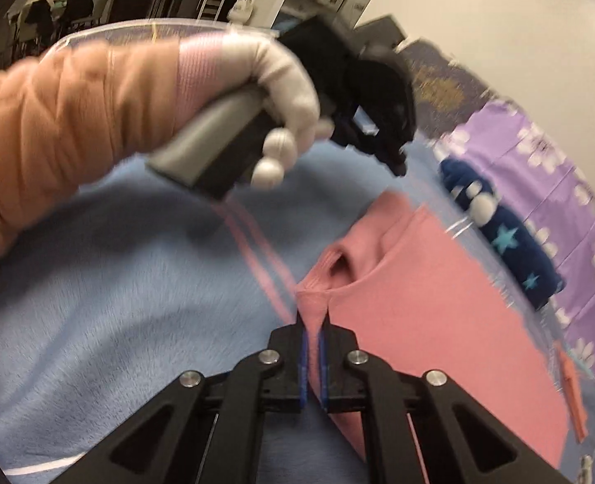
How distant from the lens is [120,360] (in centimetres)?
8.2

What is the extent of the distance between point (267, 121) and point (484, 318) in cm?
24.3

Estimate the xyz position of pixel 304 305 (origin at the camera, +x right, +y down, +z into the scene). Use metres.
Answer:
(0.003, 0.031, 0.120)

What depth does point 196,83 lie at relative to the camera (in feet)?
0.293

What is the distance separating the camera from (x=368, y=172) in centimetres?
30.5

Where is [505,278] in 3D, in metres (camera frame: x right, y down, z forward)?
(0.317, 0.057, 0.288)

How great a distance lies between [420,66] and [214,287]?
1.306 m

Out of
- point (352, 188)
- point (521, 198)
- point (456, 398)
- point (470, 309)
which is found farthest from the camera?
point (521, 198)

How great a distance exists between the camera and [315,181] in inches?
9.25

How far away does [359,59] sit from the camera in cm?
11.2

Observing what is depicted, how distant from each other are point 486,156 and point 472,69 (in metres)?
0.517

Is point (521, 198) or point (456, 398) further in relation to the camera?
point (521, 198)

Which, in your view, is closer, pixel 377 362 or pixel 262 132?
pixel 377 362

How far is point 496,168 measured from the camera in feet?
2.416

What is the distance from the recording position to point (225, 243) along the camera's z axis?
14.8cm

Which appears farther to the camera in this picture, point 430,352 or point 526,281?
point 526,281

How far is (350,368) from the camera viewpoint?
76 millimetres

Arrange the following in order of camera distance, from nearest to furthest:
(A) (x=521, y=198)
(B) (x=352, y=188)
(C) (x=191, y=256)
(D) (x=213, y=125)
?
(D) (x=213, y=125) < (C) (x=191, y=256) < (B) (x=352, y=188) < (A) (x=521, y=198)

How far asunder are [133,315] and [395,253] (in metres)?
0.177

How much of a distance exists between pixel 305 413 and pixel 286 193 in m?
0.160

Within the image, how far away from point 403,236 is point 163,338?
190mm

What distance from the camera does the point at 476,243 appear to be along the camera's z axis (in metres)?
0.315

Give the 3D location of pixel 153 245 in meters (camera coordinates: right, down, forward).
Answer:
(-0.081, 0.002, 0.126)
